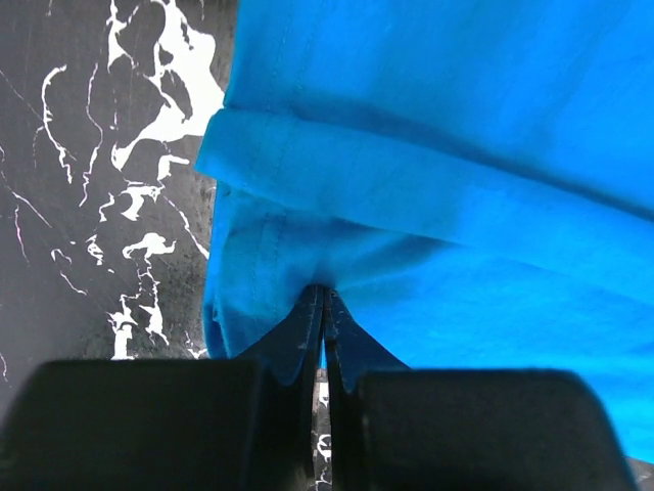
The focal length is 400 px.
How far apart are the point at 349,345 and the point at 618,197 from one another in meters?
0.09

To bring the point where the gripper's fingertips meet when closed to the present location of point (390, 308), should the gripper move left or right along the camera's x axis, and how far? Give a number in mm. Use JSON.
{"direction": "right", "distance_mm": 25}

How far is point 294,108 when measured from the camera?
11.7 cm

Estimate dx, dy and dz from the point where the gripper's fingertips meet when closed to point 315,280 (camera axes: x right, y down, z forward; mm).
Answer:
(-3, -8, -10)

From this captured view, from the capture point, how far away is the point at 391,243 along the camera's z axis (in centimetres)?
13.2

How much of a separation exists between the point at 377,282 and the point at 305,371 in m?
0.07

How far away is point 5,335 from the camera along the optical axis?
18.9 centimetres

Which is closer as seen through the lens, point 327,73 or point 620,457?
point 620,457

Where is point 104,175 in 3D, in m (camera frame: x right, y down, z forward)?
(-0.080, -0.026, 0.140)

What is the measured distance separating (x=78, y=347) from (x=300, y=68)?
166mm

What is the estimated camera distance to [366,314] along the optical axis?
0.488ft

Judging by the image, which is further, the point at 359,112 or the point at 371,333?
the point at 371,333

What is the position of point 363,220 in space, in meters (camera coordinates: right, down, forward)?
(0.011, -0.009, 0.125)

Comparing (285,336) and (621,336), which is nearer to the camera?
(285,336)

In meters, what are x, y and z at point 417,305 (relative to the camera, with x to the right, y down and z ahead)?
(0.032, 0.020, 0.145)

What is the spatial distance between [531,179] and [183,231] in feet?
0.39

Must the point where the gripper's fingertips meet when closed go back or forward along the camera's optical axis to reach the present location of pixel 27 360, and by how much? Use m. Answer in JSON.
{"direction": "forward", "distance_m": 0.047}

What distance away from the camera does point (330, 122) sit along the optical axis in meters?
0.12

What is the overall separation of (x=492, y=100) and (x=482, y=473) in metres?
0.11

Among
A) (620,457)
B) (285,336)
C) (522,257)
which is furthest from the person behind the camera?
(522,257)

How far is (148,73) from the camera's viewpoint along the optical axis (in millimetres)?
121

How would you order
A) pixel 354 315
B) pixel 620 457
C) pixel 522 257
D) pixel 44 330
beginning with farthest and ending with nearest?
pixel 44 330
pixel 354 315
pixel 522 257
pixel 620 457

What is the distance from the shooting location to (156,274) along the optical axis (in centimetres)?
15.9

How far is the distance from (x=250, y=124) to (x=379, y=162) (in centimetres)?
3.9

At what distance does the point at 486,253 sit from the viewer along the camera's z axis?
0.13 m

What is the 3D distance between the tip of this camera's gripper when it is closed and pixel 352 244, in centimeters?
2.9

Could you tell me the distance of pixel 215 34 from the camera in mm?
114
